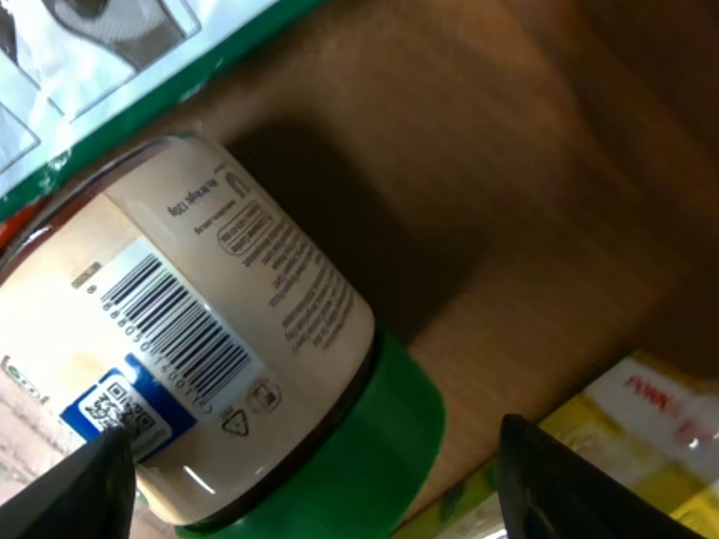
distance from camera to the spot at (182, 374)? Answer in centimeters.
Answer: Roughly 9.4 cm.
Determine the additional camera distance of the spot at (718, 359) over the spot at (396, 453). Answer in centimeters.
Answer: by 6.9 cm
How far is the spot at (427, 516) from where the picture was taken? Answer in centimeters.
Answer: The spot at (427, 516) sits about 16.8 cm away.
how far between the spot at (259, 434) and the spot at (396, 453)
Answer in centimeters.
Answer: Best guess: 2.8 cm.
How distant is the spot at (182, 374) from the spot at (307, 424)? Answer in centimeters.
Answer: 2.4 cm
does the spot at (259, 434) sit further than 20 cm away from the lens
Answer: No.
